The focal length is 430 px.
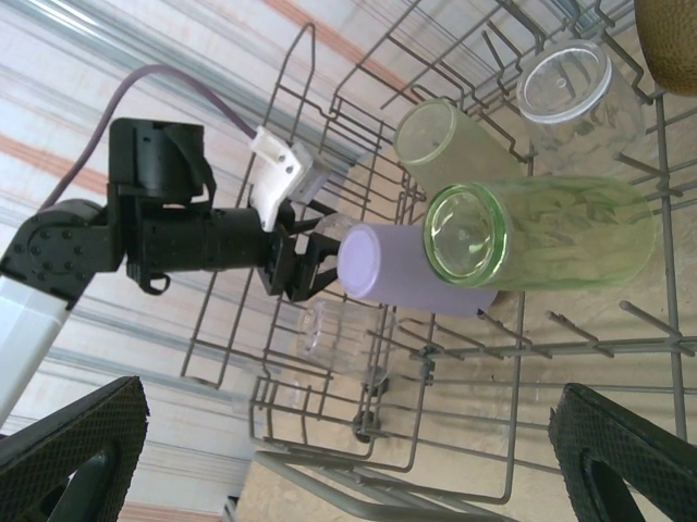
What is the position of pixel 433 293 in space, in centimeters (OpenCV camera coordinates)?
(7.1, 2.8, 34.5)

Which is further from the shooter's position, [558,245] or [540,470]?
[540,470]

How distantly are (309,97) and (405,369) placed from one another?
536 millimetres

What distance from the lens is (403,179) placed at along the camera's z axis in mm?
674

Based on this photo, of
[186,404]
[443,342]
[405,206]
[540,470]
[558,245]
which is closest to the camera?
[558,245]

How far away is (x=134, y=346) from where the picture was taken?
769 millimetres

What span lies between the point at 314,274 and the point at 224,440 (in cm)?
60.1

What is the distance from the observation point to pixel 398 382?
49.9 centimetres

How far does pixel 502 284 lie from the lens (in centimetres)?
24.5

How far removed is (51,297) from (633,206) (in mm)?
409

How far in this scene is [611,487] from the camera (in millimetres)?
80

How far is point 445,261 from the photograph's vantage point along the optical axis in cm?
24.8

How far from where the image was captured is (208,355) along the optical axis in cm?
82.6

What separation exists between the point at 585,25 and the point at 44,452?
1.849 ft

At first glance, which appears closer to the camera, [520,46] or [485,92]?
[520,46]

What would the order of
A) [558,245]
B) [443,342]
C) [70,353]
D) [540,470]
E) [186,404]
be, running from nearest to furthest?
[558,245] < [540,470] < [443,342] < [70,353] < [186,404]

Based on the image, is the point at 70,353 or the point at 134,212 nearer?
the point at 134,212

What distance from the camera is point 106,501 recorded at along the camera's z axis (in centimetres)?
8.0

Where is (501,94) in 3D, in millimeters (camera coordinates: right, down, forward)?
(192, -203, 526)

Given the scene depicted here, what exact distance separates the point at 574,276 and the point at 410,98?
50.3 cm

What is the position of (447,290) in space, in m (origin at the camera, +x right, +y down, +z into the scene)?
(0.082, 0.026, 0.348)

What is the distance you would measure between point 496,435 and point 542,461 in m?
0.05

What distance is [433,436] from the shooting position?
425 millimetres
